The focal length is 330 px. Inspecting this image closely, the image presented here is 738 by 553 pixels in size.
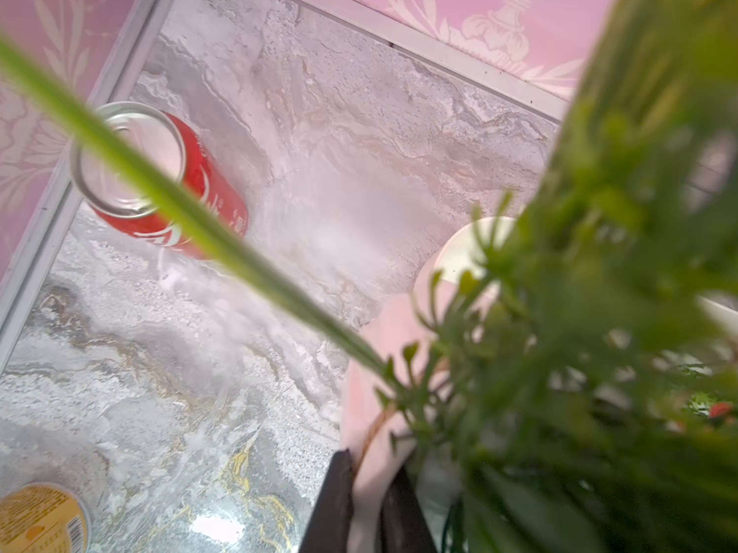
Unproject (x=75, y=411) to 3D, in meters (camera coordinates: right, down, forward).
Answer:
(-0.224, 0.097, 0.253)

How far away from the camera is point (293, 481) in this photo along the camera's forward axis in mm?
267

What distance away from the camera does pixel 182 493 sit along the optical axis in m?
0.26

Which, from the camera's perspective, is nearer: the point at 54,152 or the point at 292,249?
the point at 292,249

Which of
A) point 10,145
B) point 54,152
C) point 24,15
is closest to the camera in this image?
point 24,15

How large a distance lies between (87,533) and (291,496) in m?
0.15

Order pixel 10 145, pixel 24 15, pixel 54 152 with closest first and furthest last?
pixel 24 15 → pixel 10 145 → pixel 54 152

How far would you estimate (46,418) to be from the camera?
25.0 centimetres

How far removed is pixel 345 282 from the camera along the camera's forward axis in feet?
0.93

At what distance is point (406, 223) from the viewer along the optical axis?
0.962ft

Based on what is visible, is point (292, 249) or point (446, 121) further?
point (446, 121)

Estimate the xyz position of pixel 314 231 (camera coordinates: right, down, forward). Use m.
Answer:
(-0.047, -0.036, 0.284)

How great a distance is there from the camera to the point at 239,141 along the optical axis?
28.2 centimetres

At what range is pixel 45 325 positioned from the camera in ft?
0.83

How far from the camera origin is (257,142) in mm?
283

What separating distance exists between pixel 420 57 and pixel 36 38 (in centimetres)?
31.0

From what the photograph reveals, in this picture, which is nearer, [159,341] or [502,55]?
[159,341]

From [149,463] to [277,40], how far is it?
1.125 feet

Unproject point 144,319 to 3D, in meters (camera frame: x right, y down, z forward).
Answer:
(-0.178, 0.031, 0.263)

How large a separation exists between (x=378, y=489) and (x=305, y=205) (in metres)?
0.24

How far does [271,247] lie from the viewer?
279 millimetres

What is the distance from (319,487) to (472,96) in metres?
0.35

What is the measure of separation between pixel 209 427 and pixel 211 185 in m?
0.18
